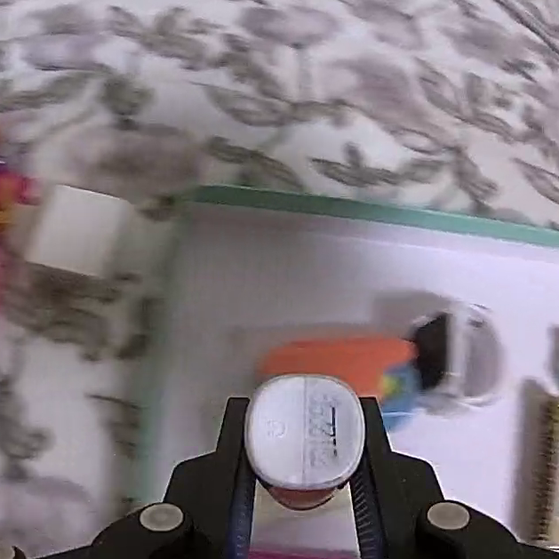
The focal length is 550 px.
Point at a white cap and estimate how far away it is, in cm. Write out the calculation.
Pixel: (305, 435)
Edge pixels: (245, 432), (363, 432)
Span in the image = 363 - 245 = 118 px
Real span ≈ 2.2 cm
Distance from the camera = focal length * real span / span in the image = 550 * 2.2 / 118 = 10.3 cm
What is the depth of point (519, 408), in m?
0.269
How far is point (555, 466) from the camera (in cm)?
24.1
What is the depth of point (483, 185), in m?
0.330
